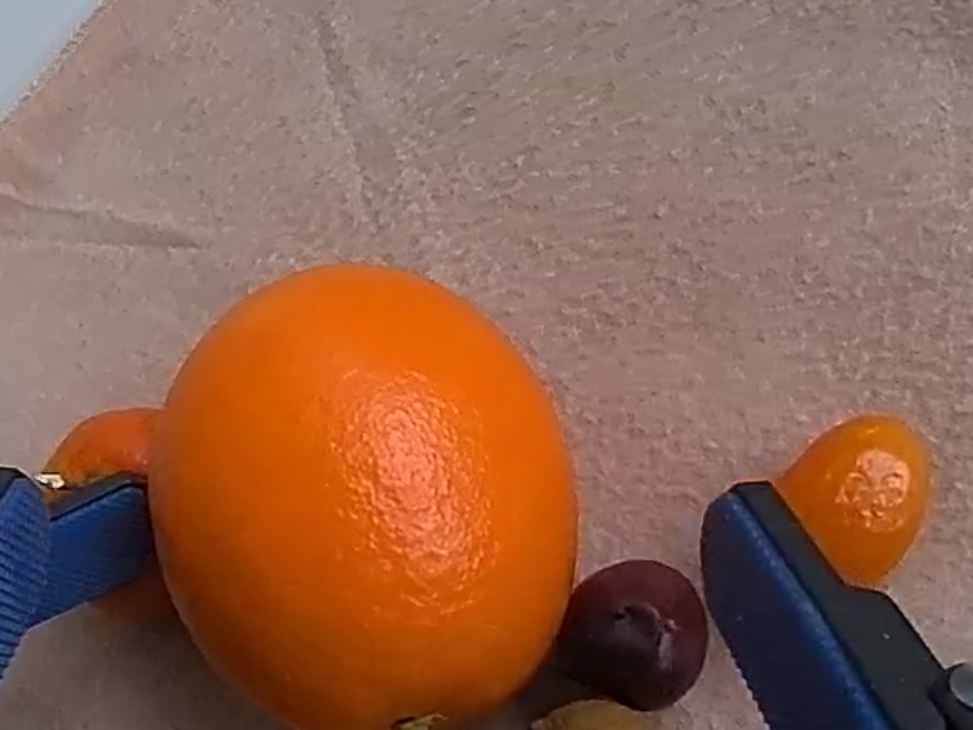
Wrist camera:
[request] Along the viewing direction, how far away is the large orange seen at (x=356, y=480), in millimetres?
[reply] 116 millimetres.
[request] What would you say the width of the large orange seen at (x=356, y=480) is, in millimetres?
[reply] 59 millimetres.
